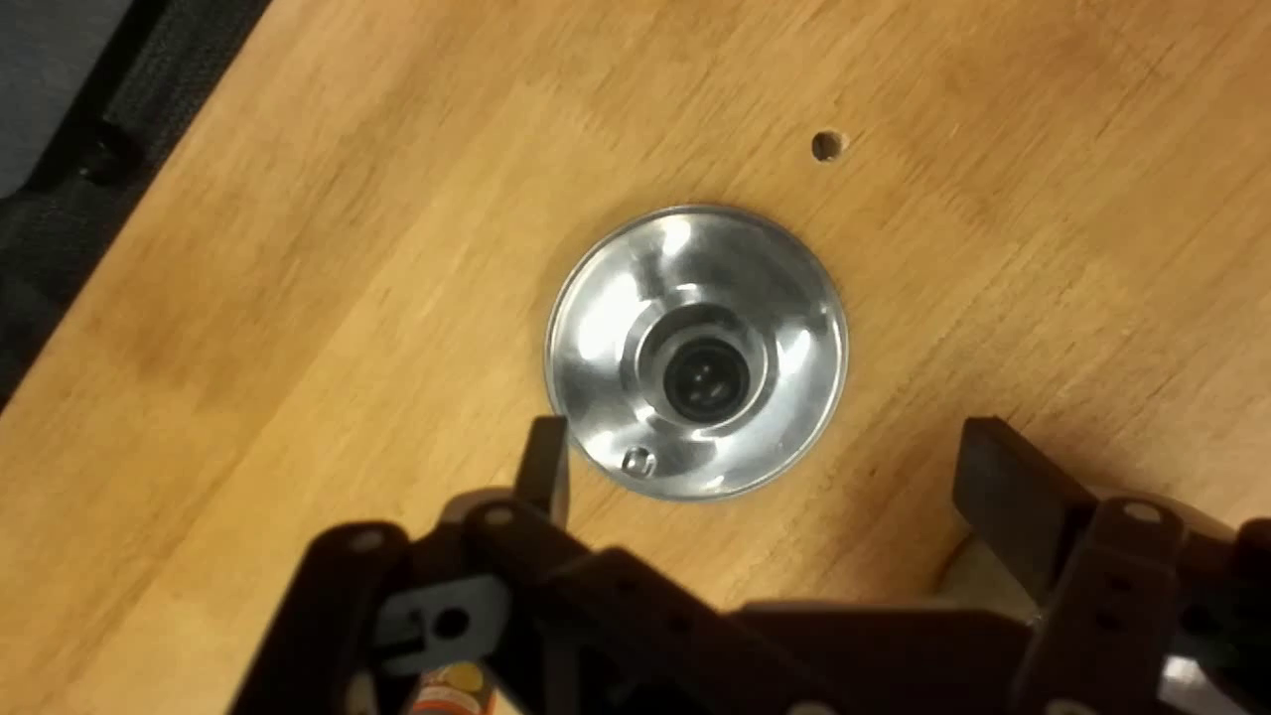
Does the lid fit in 6 cm of space side to side?
No

